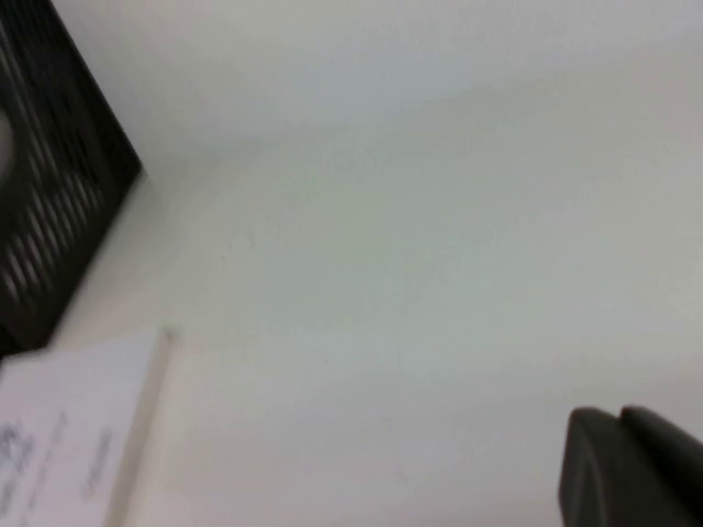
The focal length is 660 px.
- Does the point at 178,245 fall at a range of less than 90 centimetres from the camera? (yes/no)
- yes
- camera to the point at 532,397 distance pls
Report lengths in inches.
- 12.3 inches
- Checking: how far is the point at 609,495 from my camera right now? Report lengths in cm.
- 8.8 centimetres
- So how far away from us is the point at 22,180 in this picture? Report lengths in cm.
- 46.0 centimetres
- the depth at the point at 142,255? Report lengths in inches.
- 20.0 inches
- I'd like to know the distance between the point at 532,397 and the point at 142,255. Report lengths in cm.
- 32.0 centimetres
